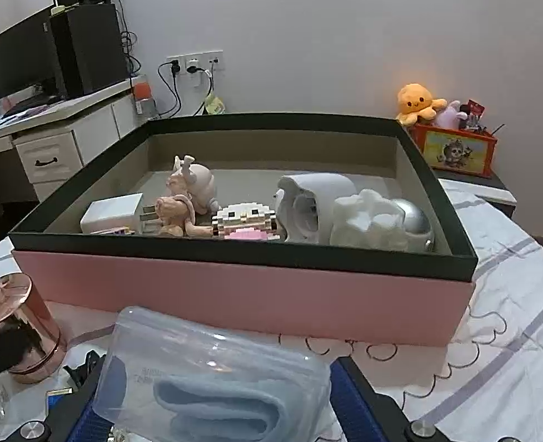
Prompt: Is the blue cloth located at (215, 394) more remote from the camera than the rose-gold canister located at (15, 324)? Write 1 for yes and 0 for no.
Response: 0

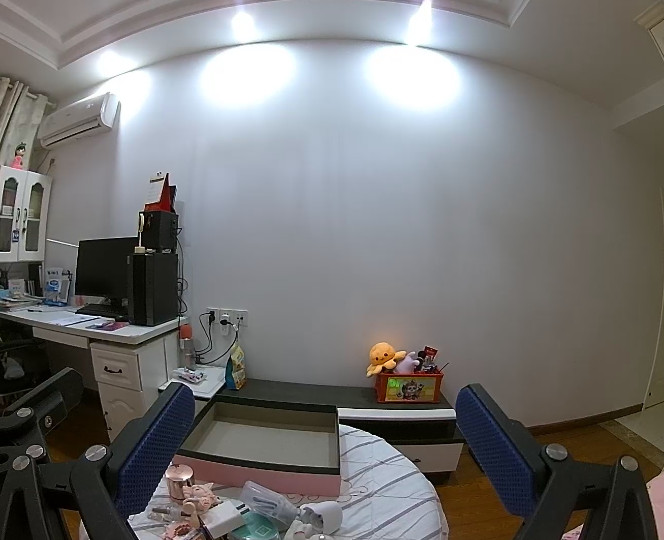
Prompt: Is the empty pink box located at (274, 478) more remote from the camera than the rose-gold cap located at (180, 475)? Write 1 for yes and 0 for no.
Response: 1

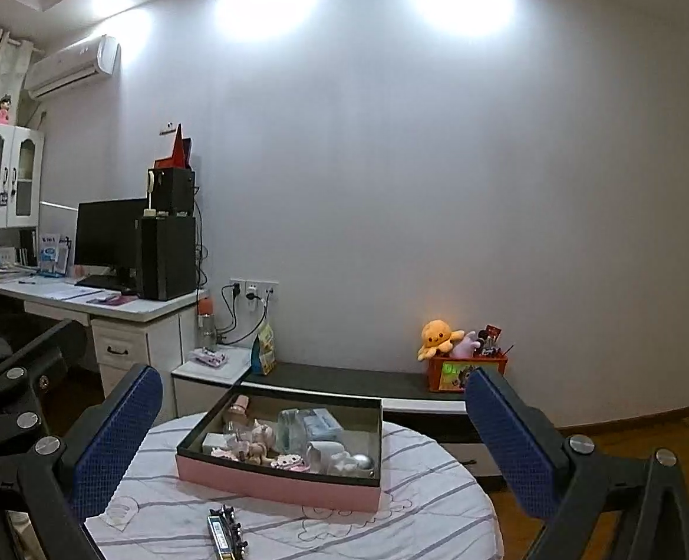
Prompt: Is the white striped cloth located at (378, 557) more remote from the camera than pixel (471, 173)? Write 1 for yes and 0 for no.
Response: 0

